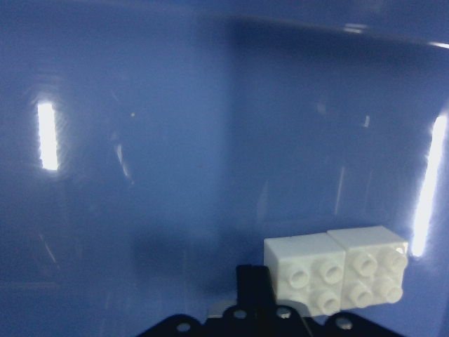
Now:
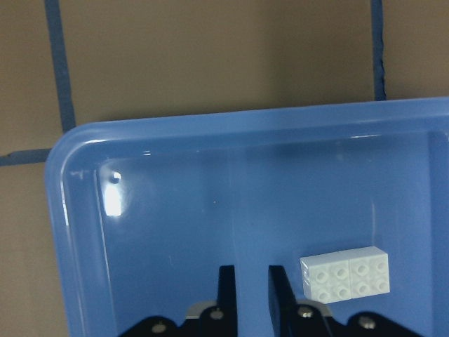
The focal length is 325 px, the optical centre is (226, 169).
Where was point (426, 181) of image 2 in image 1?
out of view
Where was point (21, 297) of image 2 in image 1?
out of view
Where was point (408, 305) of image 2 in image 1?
[409, 315]
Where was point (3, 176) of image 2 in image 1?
out of view
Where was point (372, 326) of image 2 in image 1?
on the gripper
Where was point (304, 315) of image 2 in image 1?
on the gripper
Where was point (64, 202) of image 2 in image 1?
out of view
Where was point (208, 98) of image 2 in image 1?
out of view
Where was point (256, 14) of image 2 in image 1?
out of view
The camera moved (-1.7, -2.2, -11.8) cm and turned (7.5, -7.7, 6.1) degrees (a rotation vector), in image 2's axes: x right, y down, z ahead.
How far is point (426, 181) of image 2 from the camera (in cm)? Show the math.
Match in image 1: out of view, so can't triangulate
Estimated depth: about 26.9 cm
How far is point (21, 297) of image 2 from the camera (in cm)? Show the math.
Match in image 1: out of view, so can't triangulate
Estimated depth: about 24.4 cm
